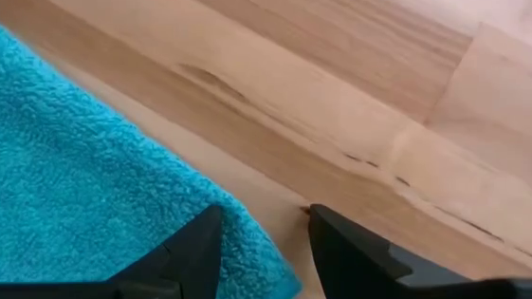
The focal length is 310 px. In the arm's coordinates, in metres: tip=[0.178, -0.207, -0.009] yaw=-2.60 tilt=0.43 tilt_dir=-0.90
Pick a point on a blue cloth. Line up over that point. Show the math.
Blue cloth: pixel (62, 193)
Spot straight below the gripper: (270, 215)
Error right in the picture: about -0.077 m
Error up in the picture: about 0.008 m
Picture right, in the arm's axes = (cos(yaw), sin(yaw)) = (cos(-2.60), sin(-2.60)) = (-0.857, -0.516)
Picture up, in the arm's axes = (-sin(yaw), cos(yaw)) = (0.516, -0.857)
Move = error right * picture right + error up * picture up = -0.077 * (-0.857, -0.516) + 0.008 * (0.516, -0.857) = (0.070, 0.033) m
Target = tip + move = (0.178, -0.207) + (0.070, 0.033) = (0.248, -0.174) m
Length of the move = sqrt(0.070^2 + 0.033^2) = 0.077 m
Lined up already (within 0.02 m)? 0.077 >= 0.02, so no
